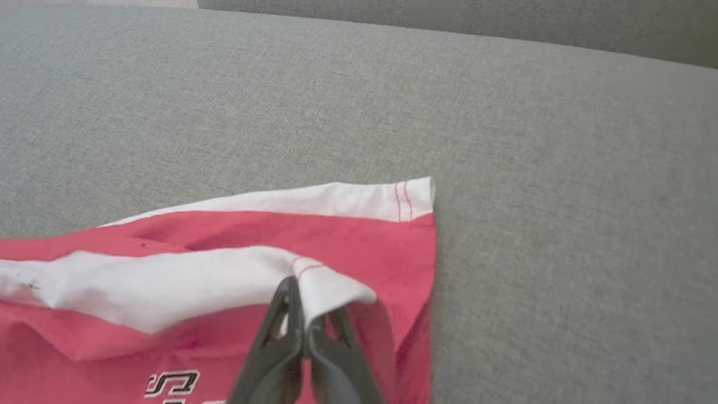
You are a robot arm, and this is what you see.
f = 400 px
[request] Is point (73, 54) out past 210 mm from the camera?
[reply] yes
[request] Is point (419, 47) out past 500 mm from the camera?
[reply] no
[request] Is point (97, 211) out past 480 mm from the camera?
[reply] no
